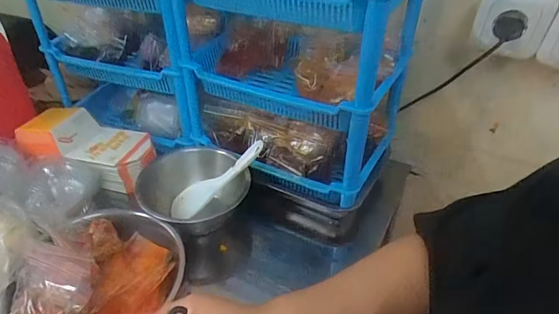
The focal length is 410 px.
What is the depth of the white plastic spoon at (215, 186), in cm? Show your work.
Edges: (172, 217), (263, 141)
Actual span across the line of sight: about 18.8 cm
Span in the image = sqrt((263 - 172)^2 + (217 - 141)^2) = 119 px
Depth = focal length * actual span / span in the image = 410 * 18.8 / 119 = 64.8 cm
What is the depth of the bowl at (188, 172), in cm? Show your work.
Edges: (134, 186), (250, 186)
Actual span across the line of sight: about 18.4 cm
Span in the image = 250 - 134 = 116 px
Depth = focal length * actual span / span in the image = 410 * 18.4 / 116 = 65.0 cm
